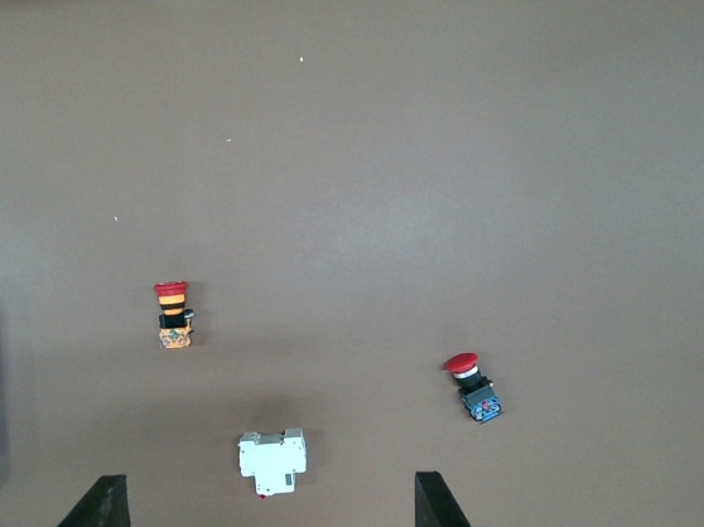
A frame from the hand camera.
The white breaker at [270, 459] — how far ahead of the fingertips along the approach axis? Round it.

approximately 0.39 metres

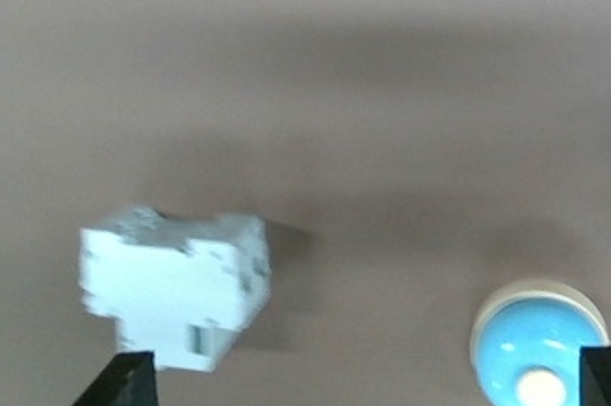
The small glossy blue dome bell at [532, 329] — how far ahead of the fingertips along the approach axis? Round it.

approximately 0.15 metres

